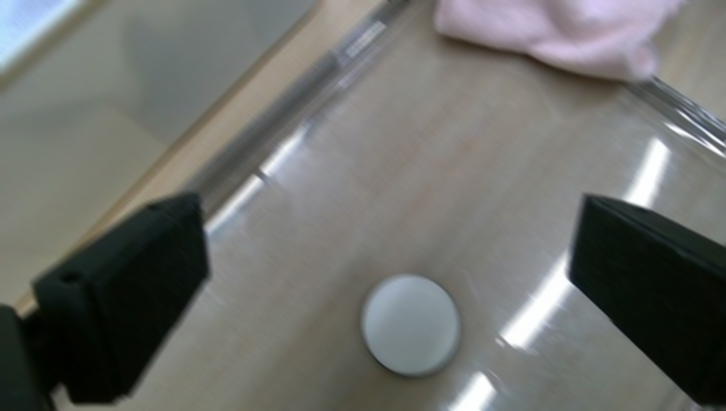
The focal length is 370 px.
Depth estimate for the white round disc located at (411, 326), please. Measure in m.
0.138 meters
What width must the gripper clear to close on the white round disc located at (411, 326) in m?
0.036 meters
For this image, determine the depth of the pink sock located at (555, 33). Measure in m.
0.169 meters
